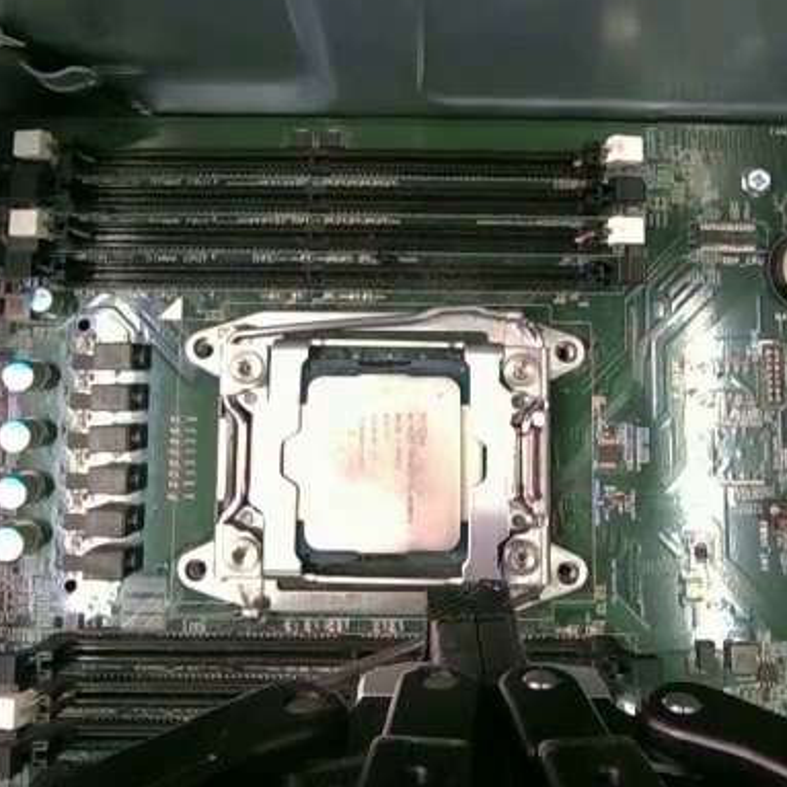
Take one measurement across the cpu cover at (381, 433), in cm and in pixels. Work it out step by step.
Real size ≈ 6.8 cm
Edge pixels: (381, 315), (383, 591)
Apparent size = √((383 − 381)² + (591 − 315)²) = 276 px
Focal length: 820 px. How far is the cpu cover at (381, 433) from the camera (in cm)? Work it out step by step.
Distance = focal length × real size ÷ apparent size = 820 × 6.8 ÷ 276 = 20.2 cm
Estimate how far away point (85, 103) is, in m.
0.214
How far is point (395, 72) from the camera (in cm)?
19.7
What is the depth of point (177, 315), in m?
0.212
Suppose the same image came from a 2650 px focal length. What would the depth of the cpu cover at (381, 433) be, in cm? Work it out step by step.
Distance = focal length × real size ÷ apparent size = 2650 × 6.8 ÷ 276 = 65.3 cm
